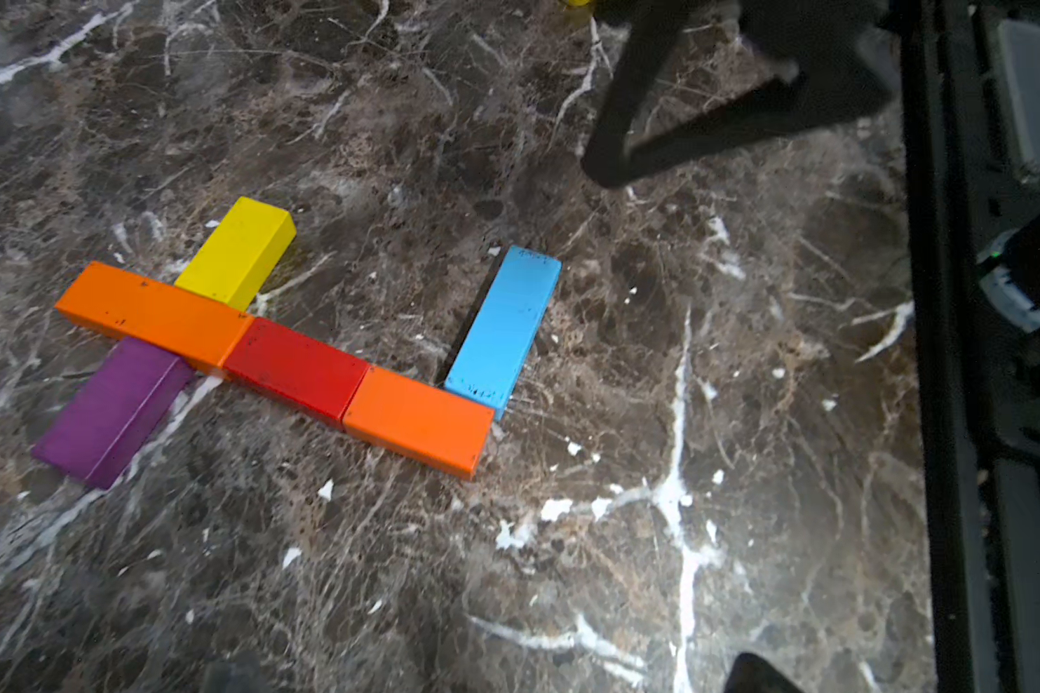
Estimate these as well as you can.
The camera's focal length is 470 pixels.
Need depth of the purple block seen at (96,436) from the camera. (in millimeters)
195
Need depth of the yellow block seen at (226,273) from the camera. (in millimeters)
232
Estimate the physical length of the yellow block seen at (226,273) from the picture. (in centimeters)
5.8
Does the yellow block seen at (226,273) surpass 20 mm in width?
yep
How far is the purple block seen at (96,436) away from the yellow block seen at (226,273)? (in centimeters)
8.9
